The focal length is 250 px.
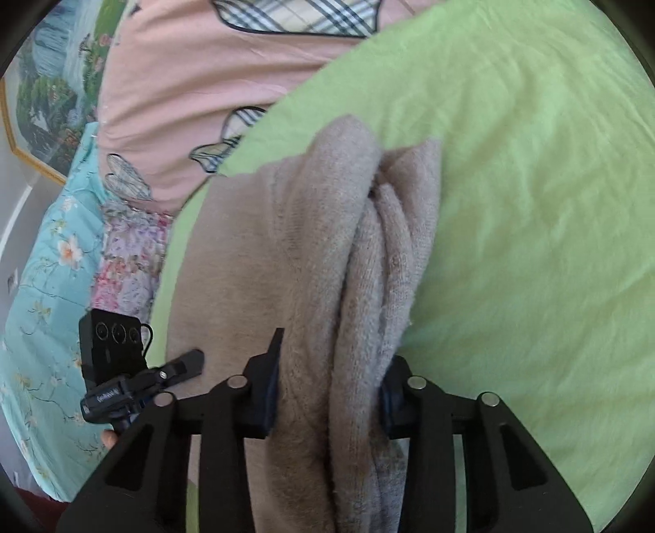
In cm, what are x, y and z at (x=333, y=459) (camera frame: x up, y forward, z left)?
(-6.9, 7.3, -0.3)

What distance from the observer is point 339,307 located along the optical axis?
0.299ft

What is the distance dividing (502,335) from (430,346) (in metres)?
0.036

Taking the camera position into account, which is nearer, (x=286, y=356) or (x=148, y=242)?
(x=286, y=356)

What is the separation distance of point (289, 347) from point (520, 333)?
9.4 centimetres

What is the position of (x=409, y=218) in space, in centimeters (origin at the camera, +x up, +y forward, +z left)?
(2.3, 10.7, -3.8)

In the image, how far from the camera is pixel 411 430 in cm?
6.6

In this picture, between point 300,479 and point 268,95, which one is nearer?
point 300,479

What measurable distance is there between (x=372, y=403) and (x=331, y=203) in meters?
0.077

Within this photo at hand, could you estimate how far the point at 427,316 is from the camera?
0.117 metres

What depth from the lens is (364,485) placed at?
0.066 m

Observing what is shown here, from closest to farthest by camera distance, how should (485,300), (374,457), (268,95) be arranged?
1. (374,457)
2. (485,300)
3. (268,95)

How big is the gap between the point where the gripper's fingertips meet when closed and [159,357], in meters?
0.481

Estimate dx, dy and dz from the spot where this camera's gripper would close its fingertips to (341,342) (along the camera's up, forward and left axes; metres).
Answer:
(0.011, -0.045, -0.005)

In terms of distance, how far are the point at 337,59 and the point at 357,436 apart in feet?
1.120

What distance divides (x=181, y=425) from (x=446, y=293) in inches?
4.96

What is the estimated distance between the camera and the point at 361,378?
7.8cm

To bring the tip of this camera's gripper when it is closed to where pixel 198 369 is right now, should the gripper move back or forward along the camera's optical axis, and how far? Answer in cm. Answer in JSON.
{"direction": "forward", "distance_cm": 4.2}

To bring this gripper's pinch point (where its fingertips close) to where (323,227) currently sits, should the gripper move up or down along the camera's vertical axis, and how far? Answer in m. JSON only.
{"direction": "up", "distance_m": 0.053}

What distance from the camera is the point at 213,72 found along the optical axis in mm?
242

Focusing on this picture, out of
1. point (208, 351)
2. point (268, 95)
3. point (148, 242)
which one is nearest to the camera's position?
point (208, 351)

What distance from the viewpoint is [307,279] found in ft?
0.309

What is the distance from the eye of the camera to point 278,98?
11.46 inches

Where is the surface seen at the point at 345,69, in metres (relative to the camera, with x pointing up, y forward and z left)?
(0.222, 0.214, -0.023)

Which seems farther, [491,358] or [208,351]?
[208,351]

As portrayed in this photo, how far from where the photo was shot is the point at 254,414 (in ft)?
0.225
